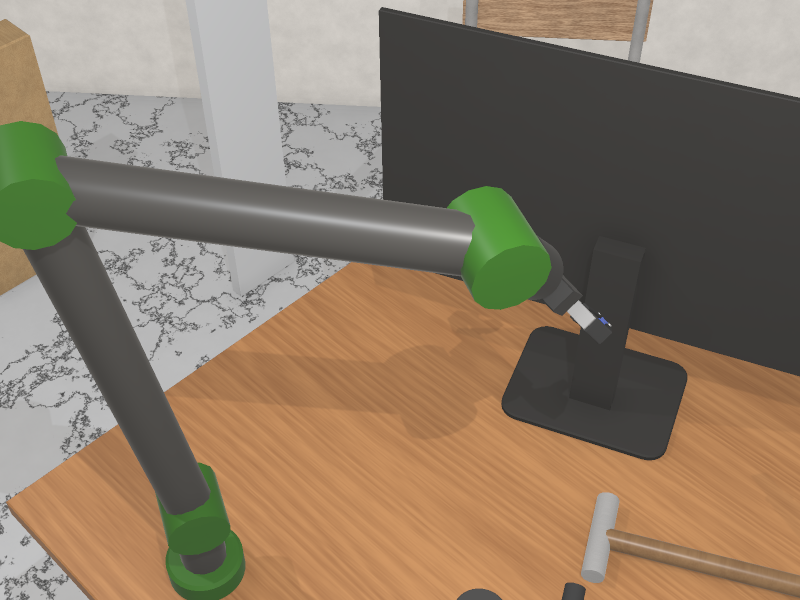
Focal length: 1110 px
How far is pixel (551, 282) to the hammer at (671, 554)? Tell me briefly.

Around 1.5 feet, point to point.

Give the depth of pixel (612, 546) relative to the camera. Tell me briefly.

About 4.3 feet.

Find out if the monitor at (617, 204) is farther than 1.9 feet from the camera

yes

What's the distance from my viewpoint to the hammer at (671, 554)? Answer in a sentence.

It's roughly 4.2 feet from the lens.

From this vantage point, how far off is pixel (229, 567)? Tell me briefly.

Estimated at 4.2 feet.

How far away does pixel (18, 453) sit from the point where this was shot? Tell me briefly.

Maybe 8.4 feet.

Please estimate how far the monitor at (617, 204) lies from pixel (18, 453). Answer in a sentence.

They're about 5.9 feet apart.

Tell me the distance from the viewpoint to pixel (551, 282). Tell me briefly.

3.3 feet or so.

